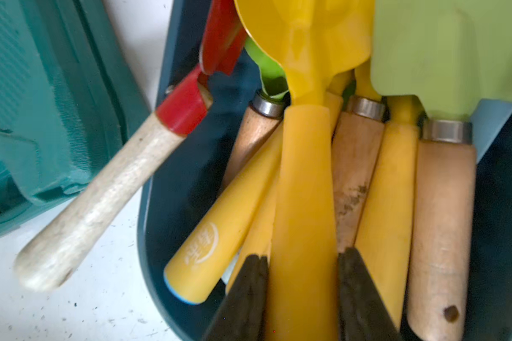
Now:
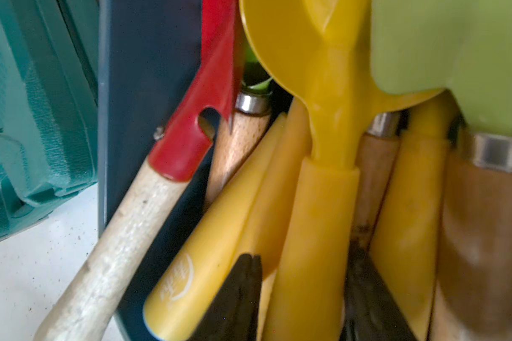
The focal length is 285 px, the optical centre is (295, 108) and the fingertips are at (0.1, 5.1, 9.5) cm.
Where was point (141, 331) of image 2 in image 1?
[172, 293]
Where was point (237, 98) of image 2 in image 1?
[261, 103]
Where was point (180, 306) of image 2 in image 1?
[203, 267]
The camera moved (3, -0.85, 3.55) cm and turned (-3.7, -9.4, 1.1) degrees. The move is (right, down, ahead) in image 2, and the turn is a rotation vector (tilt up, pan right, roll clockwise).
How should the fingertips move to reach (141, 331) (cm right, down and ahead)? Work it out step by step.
Match in image 1: (172, 293)
Lens distortion: small
Corrected for the turn = (172, 293) rotated by (3.7, 9.4, -1.1) degrees = (231, 261)
Parallax in x = 231 − 141 = 90 px
Pixels from centre = 231 − 295 = -64 px
Depth = (focal length × move right − pixels from centre × move ahead) / parallax = (285 × 3 − (-64) × 3.55) / 90 = (855 − (-227.2)) / 90 = 1082.2 / 90 = 12.0 cm
Right of the camera ≈ -6.5 cm
Down from the camera ≈ 8.8 cm
From the fingertips = (right, down, depth) − fingertips = (-6.5, 8.8, 12.0) − (0.1, 5.1, 9.5) = (-6.6, 3.7, 2.5) cm
Is that point where the fingertips would close? no
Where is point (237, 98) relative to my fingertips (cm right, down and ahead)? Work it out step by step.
Match in image 1: (261, 103)
Lens distortion: small
Corrected for the turn = (261, 103) rotated by (3.7, 9.4, -1.1) degrees = (308, 85)
Parallax in x = 308 − 237 = 71 px
Pixels from centre = 308 − 295 = 13 px
Depth = (focal length × move right − pixels from centre × move ahead) / parallax = (285 × 3 − 13 × 3.55) / 71 = (855 − 46.15) / 71 = 808.85 / 71 = 11.4 cm
Right of the camera = (x − centre x) × depth / focal length = (237 − 295) × 11.4 / 285 = -2.3 cm
Down from the camera = (y − centre y) × depth / focal length = (98 − 108) × 11.4 / 285 = -0.4 cm
From the fingertips = (right, down, depth) − fingertips = (-2.3, -0.4, 11.4) − (0.1, 5.1, 9.5) = (-2.4, -5.5, 1.9) cm
Is that point where the fingertips would close? no
